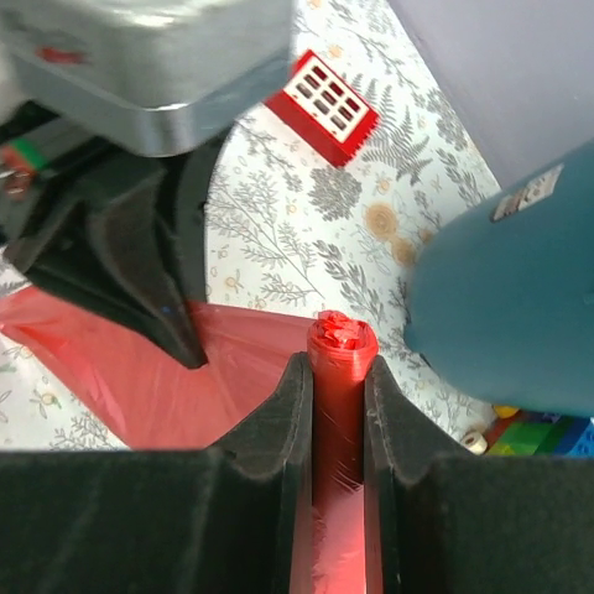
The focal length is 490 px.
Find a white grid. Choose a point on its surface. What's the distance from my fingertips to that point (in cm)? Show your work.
Where the fingertips would meet: at (342, 365), depth ≈ 14.9 cm
White grid: at (314, 87), depth ≈ 46.9 cm
Forward = object depth - fingertip depth = 46.9 - 14.9 = 32.0 cm
Right of the fingertips ≈ -3.0 cm
Down from the fingertips ≈ -22.8 cm
Distance = sqrt(forward^2 + right^2 + down^2) = sqrt(32.0^2 + (-3.0)^2 + (-22.8)^2) = 39.4 cm
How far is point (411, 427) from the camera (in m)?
0.089
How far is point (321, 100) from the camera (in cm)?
47.0
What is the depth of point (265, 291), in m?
0.452
